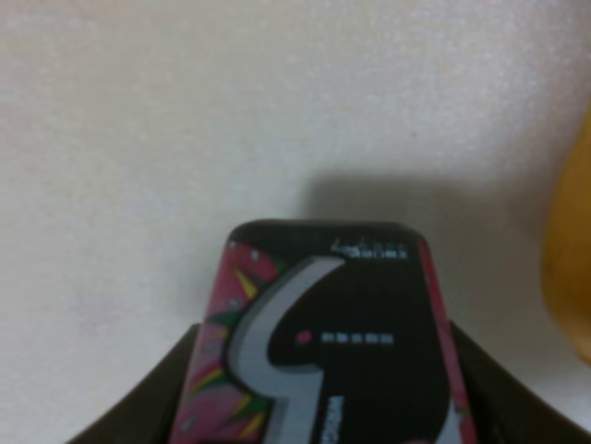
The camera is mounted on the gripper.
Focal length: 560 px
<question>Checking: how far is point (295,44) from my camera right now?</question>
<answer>142 mm</answer>
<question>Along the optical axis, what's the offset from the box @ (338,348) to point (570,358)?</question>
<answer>70 mm</answer>
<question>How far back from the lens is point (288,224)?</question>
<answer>113 mm</answer>
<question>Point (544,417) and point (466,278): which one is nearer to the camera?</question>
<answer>Point (544,417)</answer>
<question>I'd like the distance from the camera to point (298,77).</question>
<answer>143 mm</answer>
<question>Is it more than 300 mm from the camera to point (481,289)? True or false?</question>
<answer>False</answer>
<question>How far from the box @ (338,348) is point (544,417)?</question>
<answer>31 mm</answer>
